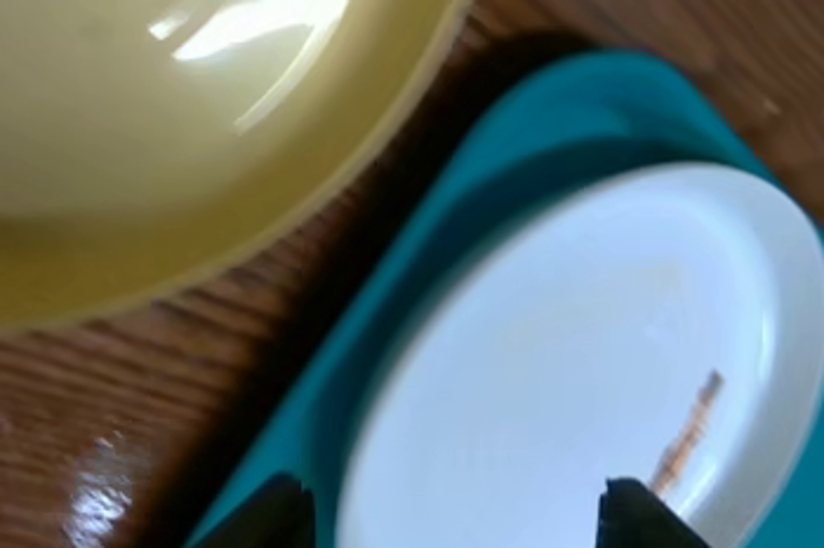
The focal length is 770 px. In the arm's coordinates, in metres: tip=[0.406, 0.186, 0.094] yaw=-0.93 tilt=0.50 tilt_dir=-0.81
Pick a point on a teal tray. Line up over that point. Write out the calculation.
Teal tray: pixel (606, 114)
Going straight down, the gripper lands at: (241, 237)
Gap right in the image ~ 0.101 m
Gap up in the image ~ 0.020 m
Image right, in the arm's axes = (cos(yaw), sin(yaw)) = (cos(-0.93), sin(-0.93)) = (0.598, -0.802)
Image up, in the arm's axes = (-sin(yaw), cos(yaw)) = (0.802, 0.598)
Move = gap right * image right + gap up * image up = 0.101 * (0.598, -0.802) + 0.020 * (0.802, 0.598) = (0.076, -0.069) m
Target = tip + move = (0.406, 0.186) + (0.076, -0.069) = (0.482, 0.117) m
Distance to move = sqrt(0.076**2 + (-0.069)**2) = 0.103 m
Already lined up (within 0.02 m)? 0.103 >= 0.02, so no
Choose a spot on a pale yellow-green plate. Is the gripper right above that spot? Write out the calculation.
Pale yellow-green plate: pixel (78, 29)
Going straight down, the gripper lands at: (241, 237)
Gap right in the image ~ -0.027 m
Gap up in the image ~ 0.049 m
Image right, in the arm's axes = (cos(yaw), sin(yaw)) = (cos(-0.93), sin(-0.93)) = (0.598, -0.802)
Image up, in the arm's axes = (-sin(yaw), cos(yaw)) = (0.802, 0.598)
Move = gap right * image right + gap up * image up = -0.027 * (0.598, -0.802) + 0.049 * (0.802, 0.598) = (0.023, 0.051) m
Target = tip + move = (0.406, 0.186) + (0.023, 0.051) = (0.429, 0.237) m
Distance to move = sqrt(0.023**2 + 0.051**2) = 0.056 m
Lined up (within 0.02 m)? 0.056 >= 0.02, so no
